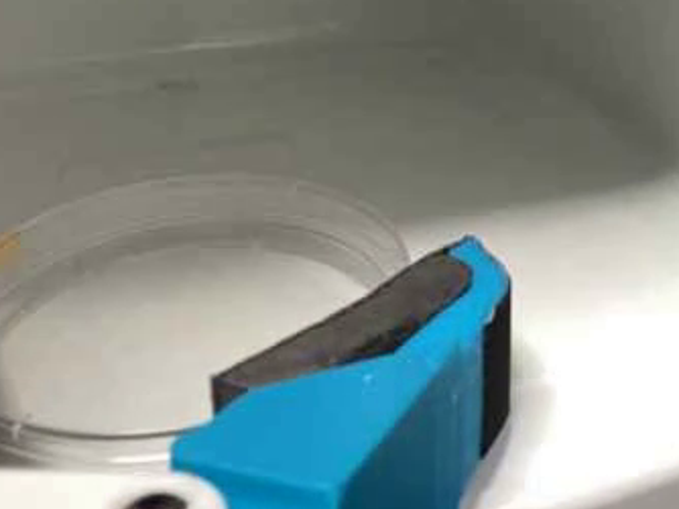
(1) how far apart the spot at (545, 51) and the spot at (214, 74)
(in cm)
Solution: roughly 13.0 cm
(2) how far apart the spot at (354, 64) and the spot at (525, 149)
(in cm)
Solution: roughly 10.1 cm
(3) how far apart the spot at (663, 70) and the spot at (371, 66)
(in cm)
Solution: roughly 13.2 cm
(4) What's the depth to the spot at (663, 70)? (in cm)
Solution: roughly 27.2 cm
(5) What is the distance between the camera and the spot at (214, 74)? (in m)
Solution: roughly 0.366 m
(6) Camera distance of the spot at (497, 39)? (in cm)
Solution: roughly 36.9 cm
